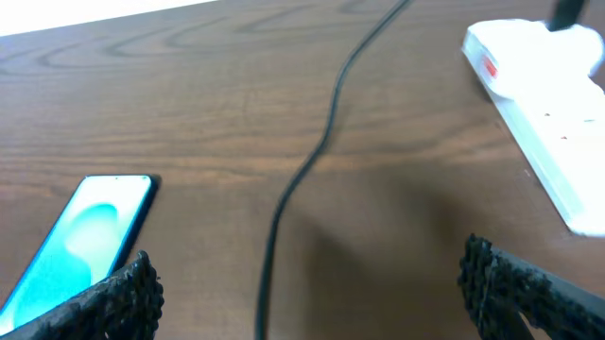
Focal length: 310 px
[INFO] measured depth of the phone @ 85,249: 23.1 cm
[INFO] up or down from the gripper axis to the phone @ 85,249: Down
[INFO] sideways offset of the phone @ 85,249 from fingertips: Left: 16.4 cm
